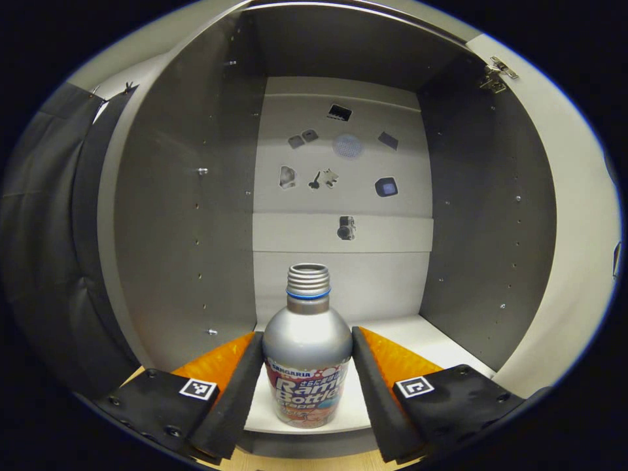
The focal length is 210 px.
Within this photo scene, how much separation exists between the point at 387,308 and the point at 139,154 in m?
0.459

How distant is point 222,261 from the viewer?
21.7cm

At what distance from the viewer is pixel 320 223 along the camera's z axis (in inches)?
14.31

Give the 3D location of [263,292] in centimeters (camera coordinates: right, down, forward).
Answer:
(-9.4, 12.1, 36.8)

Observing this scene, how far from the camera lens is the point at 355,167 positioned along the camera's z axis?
0.372 m

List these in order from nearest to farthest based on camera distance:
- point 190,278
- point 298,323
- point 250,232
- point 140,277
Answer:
1. point 140,277
2. point 298,323
3. point 190,278
4. point 250,232

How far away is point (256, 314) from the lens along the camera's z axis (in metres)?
0.369

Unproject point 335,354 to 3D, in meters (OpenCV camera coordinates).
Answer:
(0.014, 0.084, 0.110)

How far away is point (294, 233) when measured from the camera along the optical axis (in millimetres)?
362

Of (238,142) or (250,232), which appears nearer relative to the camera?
(238,142)

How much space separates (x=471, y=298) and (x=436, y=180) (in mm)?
264

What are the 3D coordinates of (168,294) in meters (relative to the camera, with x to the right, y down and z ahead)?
(-0.098, 0.045, 0.111)

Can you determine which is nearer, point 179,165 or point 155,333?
point 155,333

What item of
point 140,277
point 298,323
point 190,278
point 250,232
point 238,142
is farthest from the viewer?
point 250,232

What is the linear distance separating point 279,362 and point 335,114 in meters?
0.460

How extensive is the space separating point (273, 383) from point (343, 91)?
21.84 inches

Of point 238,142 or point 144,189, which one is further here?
point 238,142

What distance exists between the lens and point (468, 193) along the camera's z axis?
0.276 meters

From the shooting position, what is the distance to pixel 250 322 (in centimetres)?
32.2

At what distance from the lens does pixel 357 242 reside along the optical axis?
14.60 inches

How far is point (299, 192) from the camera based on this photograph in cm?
36.8

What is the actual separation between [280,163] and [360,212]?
178 mm

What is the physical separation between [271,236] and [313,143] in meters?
0.214
